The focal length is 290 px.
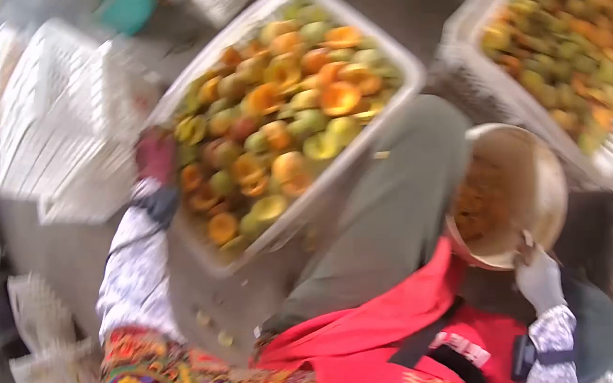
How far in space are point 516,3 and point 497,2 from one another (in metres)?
0.037

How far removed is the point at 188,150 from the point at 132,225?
21.0cm

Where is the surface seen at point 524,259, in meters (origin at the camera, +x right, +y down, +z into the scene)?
(0.339, 0.117, 0.352)

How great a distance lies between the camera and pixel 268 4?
19.66 inches

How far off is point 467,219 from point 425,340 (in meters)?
0.442

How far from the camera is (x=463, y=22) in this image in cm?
40.4

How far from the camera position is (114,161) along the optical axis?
61.7 cm

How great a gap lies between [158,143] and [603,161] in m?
0.808

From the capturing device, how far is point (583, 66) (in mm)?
283

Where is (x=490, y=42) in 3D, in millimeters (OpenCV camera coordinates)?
(305, -257, 369)

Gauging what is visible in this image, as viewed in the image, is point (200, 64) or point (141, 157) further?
point (200, 64)

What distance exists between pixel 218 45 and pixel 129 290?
47.4 cm

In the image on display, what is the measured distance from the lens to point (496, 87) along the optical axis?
1.331 feet

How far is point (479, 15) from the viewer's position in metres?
0.374

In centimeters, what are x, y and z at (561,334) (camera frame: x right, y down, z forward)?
(32.7, 20.6, 23.7)

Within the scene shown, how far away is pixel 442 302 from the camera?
355 millimetres

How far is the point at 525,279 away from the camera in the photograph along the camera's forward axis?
323 millimetres

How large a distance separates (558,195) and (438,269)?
0.302 m

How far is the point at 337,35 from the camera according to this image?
0.464 meters
